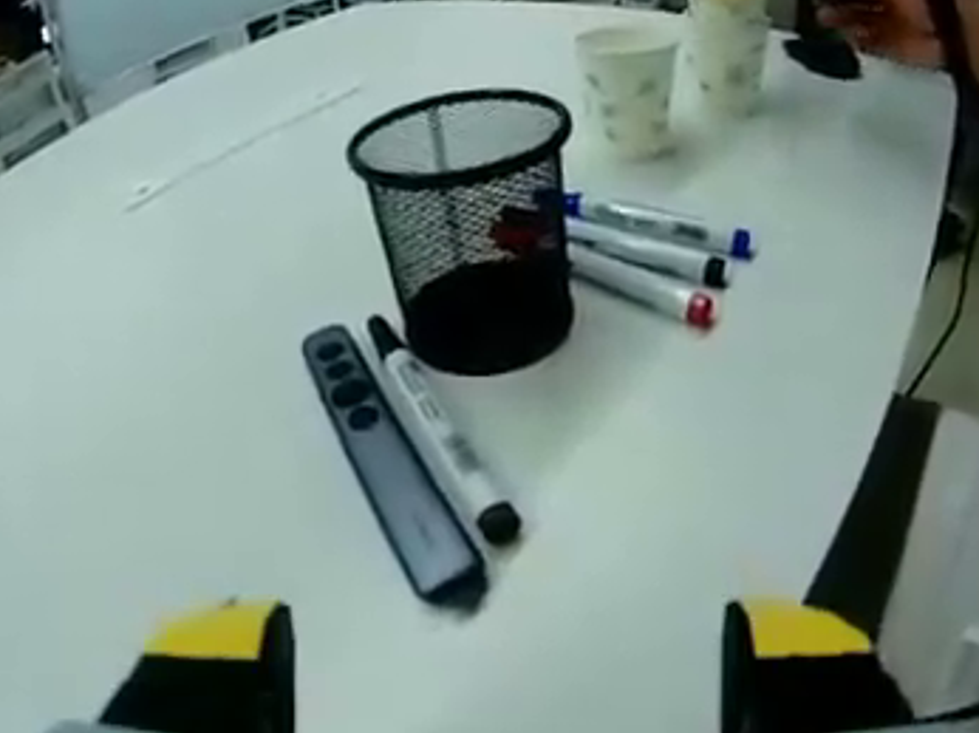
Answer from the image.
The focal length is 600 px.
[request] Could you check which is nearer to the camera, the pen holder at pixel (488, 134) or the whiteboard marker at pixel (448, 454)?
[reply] It's the whiteboard marker.
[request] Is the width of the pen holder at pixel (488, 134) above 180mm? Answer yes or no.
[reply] no
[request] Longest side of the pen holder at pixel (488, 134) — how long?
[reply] close to 126mm
